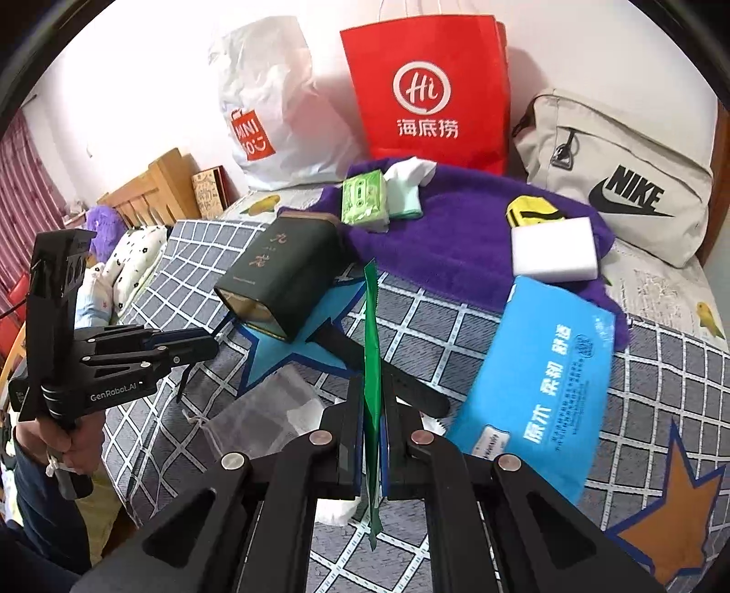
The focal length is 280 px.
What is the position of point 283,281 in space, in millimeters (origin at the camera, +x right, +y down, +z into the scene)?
(-73, -24, 225)

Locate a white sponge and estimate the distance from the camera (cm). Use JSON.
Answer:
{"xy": [554, 248], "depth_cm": 20.2}

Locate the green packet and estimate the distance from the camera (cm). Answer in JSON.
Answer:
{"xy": [372, 365], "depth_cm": 10.8}

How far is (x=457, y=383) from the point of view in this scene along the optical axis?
20.3 centimetres

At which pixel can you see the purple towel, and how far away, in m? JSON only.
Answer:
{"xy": [456, 237], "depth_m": 0.303}

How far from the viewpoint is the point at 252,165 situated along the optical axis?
1.434ft

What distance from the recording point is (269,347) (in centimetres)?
25.5

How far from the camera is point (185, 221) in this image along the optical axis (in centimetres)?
44.0

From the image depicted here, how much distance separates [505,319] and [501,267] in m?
0.115

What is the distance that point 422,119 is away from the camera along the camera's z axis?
0.339 m

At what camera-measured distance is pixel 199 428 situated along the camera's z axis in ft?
0.671

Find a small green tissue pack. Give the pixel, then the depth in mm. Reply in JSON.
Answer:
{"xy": [365, 198], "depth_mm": 311}

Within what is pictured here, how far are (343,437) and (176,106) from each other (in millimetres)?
1055

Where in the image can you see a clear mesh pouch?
[269,410]

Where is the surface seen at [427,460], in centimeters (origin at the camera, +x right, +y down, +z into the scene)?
(1.5, 4.1, 6.8)

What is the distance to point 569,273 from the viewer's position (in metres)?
0.201

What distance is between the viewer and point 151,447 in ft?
0.622

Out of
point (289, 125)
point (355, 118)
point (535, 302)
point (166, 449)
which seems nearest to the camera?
point (535, 302)

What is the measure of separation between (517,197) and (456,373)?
10.51 inches

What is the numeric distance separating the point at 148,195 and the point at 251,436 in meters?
1.219

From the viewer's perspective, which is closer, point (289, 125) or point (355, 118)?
point (289, 125)

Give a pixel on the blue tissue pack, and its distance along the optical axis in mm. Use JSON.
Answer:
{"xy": [539, 388], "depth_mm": 130}
